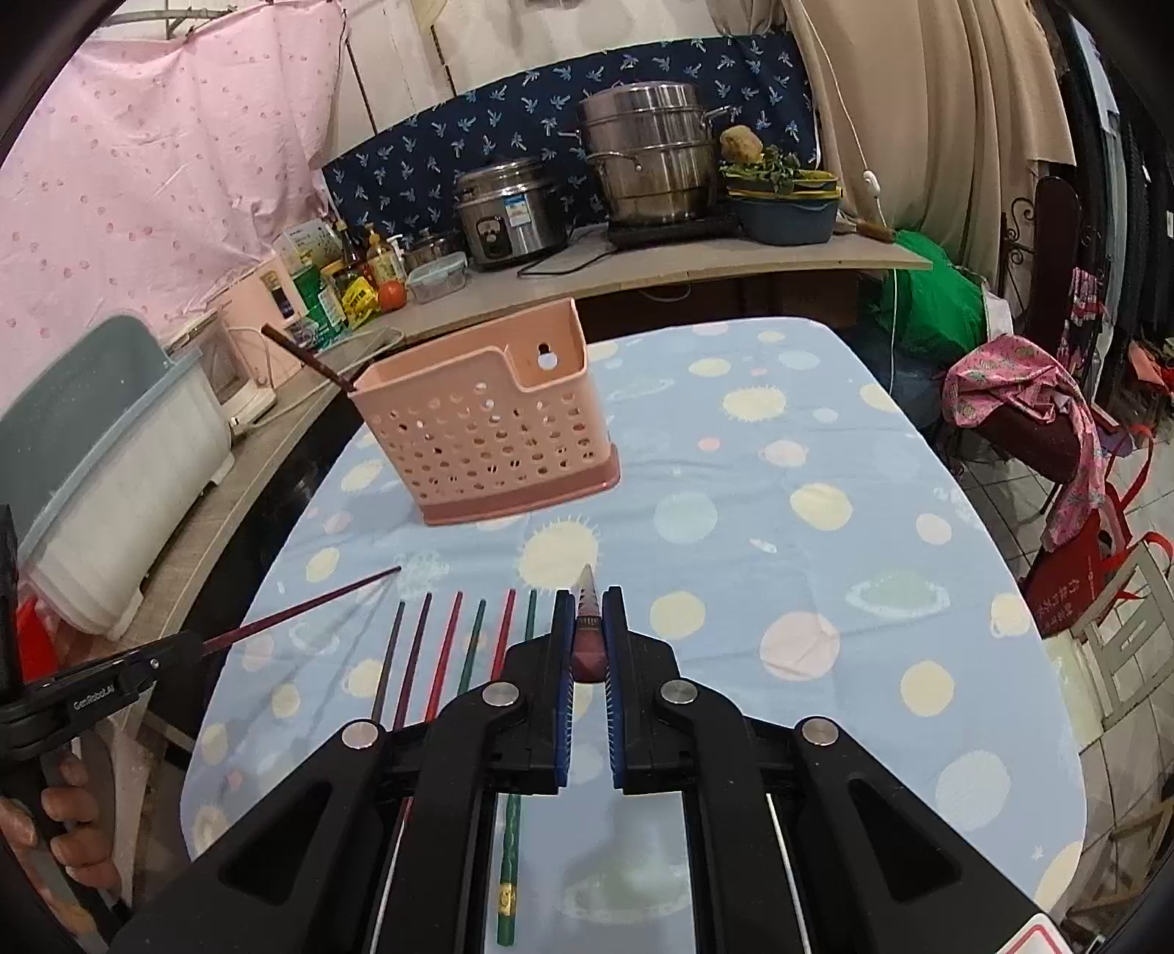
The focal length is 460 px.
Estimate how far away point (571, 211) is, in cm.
115.4
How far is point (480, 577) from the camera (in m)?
0.344
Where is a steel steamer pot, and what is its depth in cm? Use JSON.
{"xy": [649, 155], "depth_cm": 71.3}
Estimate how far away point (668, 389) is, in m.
0.473
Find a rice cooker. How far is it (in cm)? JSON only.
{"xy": [505, 213], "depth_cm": 88.3}
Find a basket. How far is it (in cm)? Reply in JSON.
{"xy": [489, 432], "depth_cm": 33.8}
